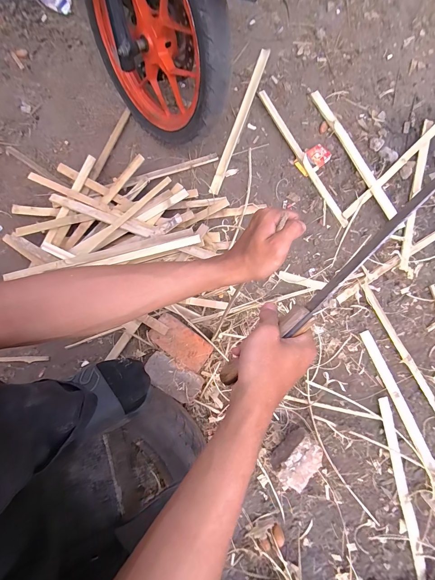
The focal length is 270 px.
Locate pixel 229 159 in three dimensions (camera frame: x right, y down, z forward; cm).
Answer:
(4.0, -42.1, 87.7)

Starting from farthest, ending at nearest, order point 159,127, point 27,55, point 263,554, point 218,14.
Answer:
point 27,55, point 159,127, point 263,554, point 218,14

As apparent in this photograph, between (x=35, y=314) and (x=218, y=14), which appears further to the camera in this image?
(x=218, y=14)

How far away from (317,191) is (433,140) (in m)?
0.437

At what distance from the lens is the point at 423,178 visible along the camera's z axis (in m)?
0.873

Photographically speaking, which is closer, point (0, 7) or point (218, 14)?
point (218, 14)

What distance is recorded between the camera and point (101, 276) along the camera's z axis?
1.016 feet

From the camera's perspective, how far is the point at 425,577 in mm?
679

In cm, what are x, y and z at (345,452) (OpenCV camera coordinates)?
(34.8, 44.2, 73.9)

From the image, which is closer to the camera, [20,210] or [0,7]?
[20,210]

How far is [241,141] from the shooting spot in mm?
894

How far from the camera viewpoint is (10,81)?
0.935 meters

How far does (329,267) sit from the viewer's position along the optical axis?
819 mm

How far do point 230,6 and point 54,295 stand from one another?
3.910 ft

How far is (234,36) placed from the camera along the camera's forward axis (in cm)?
93.4

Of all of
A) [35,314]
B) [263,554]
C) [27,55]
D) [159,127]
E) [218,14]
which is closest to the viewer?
[35,314]

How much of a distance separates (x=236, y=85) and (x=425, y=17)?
2.628ft

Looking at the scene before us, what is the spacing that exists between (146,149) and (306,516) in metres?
1.170

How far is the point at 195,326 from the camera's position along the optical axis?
0.782m

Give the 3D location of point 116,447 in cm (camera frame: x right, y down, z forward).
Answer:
(-19.0, 29.5, 50.9)

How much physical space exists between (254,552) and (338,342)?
1.906 ft

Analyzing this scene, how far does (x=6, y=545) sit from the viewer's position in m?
0.272

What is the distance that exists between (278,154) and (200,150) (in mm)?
254
